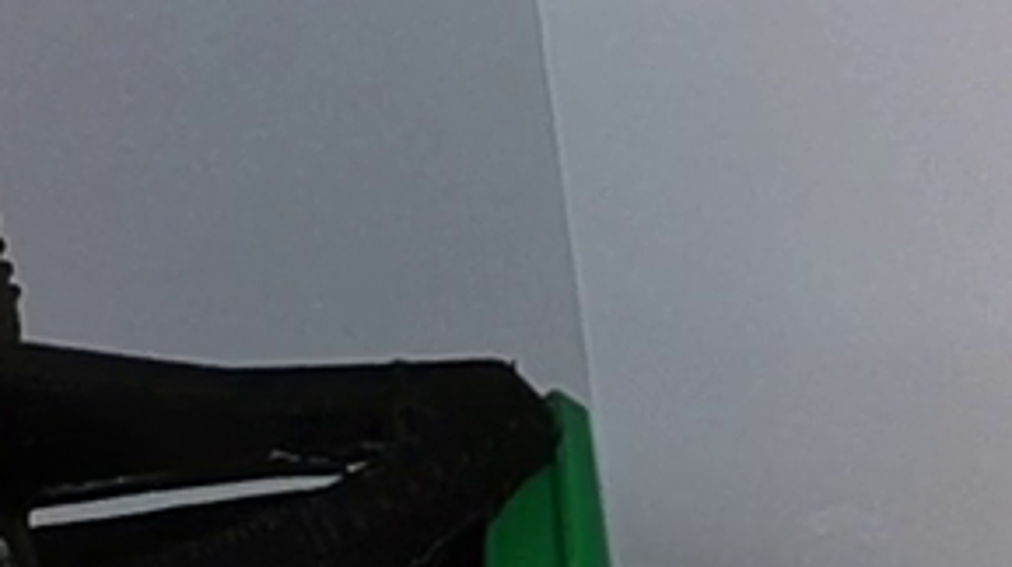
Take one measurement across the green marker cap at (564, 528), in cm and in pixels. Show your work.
Real span ≈ 1.2 cm
Edges: (491, 528), (604, 528)
Span in the image = 604 - 491 = 113 px
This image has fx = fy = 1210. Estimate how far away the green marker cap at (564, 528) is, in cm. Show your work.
Depth = focal length × real span / span in the image = 1210 × 1.2 / 113 = 12.8 cm
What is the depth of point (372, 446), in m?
0.13
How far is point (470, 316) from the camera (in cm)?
68.4
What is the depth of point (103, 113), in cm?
48.1
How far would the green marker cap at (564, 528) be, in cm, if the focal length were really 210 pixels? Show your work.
Depth = focal length × real span / span in the image = 210 × 1.2 / 113 = 2.2 cm
